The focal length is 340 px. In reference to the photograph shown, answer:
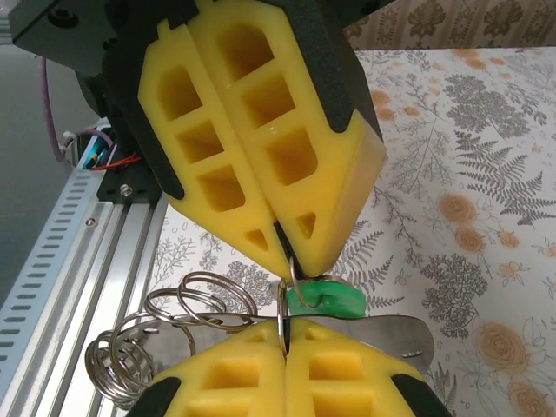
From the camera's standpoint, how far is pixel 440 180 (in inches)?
15.58

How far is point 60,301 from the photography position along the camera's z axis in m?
0.312

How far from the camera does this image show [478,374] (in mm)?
266

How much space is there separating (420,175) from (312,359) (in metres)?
0.374

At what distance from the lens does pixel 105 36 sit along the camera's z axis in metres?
0.091

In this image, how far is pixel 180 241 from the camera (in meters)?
0.351

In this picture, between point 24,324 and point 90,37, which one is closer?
point 90,37

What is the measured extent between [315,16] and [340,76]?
1.2cm

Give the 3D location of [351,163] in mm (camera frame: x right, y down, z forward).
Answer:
(14, -9, 68)

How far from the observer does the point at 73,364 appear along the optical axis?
27.9 centimetres

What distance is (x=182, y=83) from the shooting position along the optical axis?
78 mm

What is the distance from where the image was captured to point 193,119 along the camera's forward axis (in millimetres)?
76

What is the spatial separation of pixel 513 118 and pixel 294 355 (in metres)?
0.531

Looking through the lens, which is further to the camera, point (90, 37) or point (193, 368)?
point (90, 37)

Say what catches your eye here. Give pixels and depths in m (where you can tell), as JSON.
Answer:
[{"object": "flat metal tag", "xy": [395, 334]}, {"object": "green key", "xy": [326, 299], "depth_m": 0.106}, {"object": "aluminium rail", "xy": [95, 261], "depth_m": 0.339}]

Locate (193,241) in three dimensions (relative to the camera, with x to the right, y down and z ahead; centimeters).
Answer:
(-9.0, 3.4, 35.1)

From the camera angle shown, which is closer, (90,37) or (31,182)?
(90,37)

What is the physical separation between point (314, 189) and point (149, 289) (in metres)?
0.289
